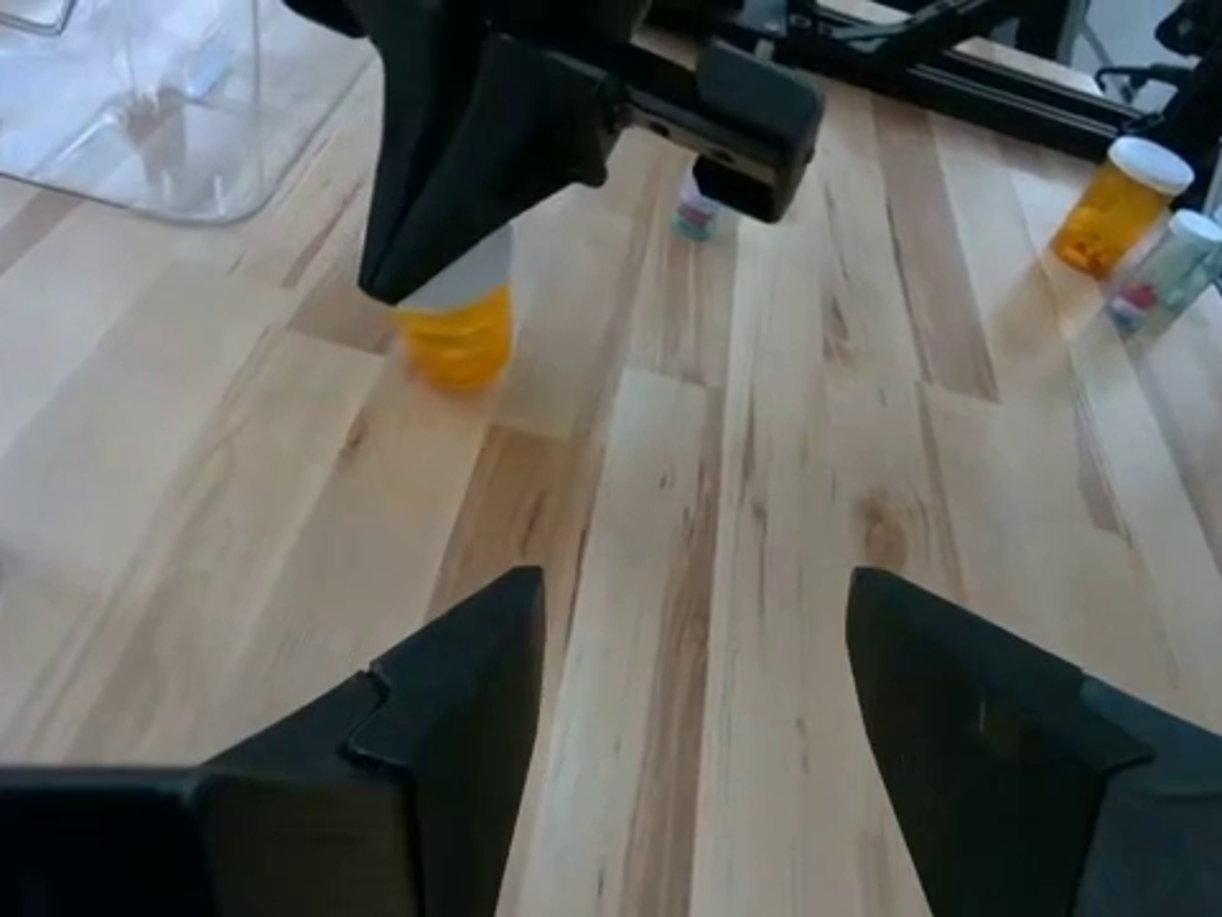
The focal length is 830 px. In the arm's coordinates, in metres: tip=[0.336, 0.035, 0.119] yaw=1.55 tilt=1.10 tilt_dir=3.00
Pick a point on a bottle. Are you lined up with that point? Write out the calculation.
Bottle: at (454, 317)
Spot straight below the gripper: (549, 903)
Gap right in the image ≈ -0.054 m
Gap up in the image ≈ 0.173 m
Image right, in the arm's axes = (cos(yaw), sin(yaw)) = (cos(1.55), sin(1.55)) = (0.021, 1.000)
Image up, in the arm's axes = (-sin(yaw), cos(yaw)) = (-1.000, 0.021)
Move = gap right · image right + gap up · image up = -0.054 · (0.021, 1.000) + 0.173 · (-1.000, 0.021) = (-0.174, -0.050) m
Goal = tip + move = (0.336, 0.035) + (-0.174, -0.050) = (0.162, -0.015) m
Length of the move = √((-0.174)² + (-0.050)²) = 0.181 m
Lined up (within 0.02 m)? 0.181 ≥ 0.02, so no
